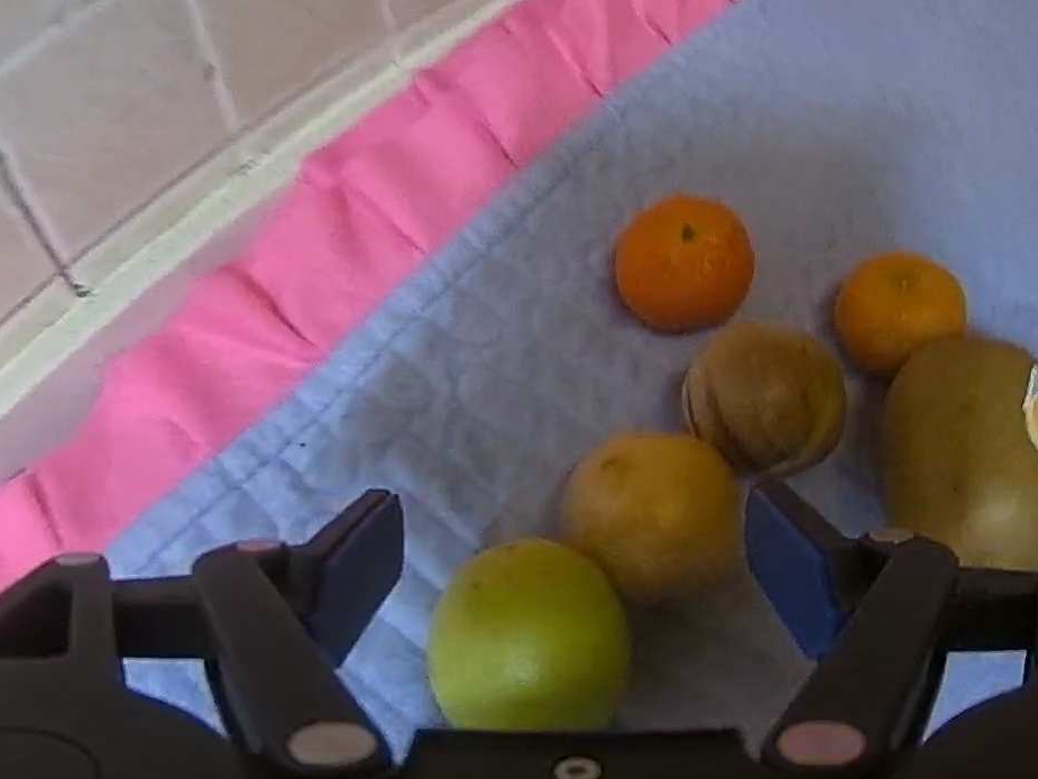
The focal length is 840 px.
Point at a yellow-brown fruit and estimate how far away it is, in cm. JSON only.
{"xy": [652, 515], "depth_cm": 18.1}
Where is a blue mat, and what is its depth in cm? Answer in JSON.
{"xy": [910, 78], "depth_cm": 32.9}
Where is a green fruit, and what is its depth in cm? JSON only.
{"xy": [529, 635], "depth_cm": 15.7}
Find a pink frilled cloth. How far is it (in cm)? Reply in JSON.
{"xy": [461, 122], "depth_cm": 29.0}
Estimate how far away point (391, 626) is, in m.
0.192
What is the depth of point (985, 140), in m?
0.304
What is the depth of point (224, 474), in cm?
21.3
